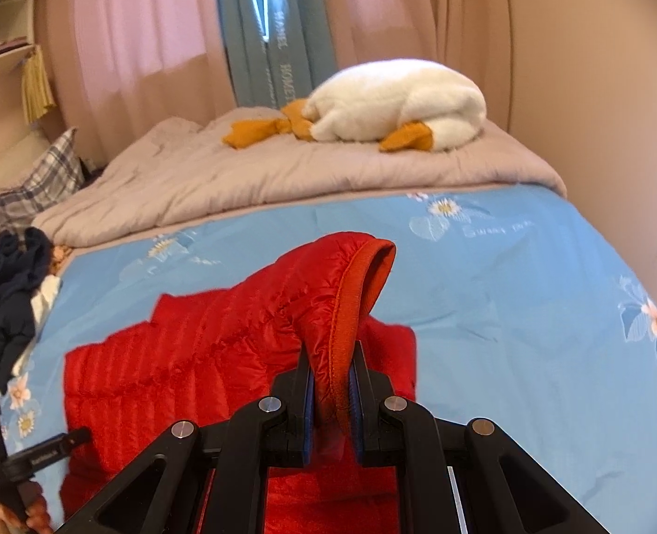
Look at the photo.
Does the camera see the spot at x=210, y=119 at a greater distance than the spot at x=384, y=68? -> yep
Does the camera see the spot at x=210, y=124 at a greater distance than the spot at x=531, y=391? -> yep
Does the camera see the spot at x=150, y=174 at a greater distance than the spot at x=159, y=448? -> yep
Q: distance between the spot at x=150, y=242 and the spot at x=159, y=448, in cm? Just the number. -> 64.4
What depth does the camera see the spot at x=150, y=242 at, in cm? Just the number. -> 57.2
